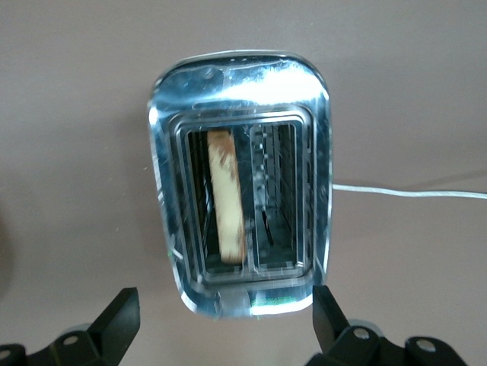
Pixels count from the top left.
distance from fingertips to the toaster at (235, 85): 5.9 in
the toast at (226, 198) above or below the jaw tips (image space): above
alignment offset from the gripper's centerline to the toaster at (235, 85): right: 0.2 in, up: 5.0 in
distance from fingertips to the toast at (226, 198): 4.1 in
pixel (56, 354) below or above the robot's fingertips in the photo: below
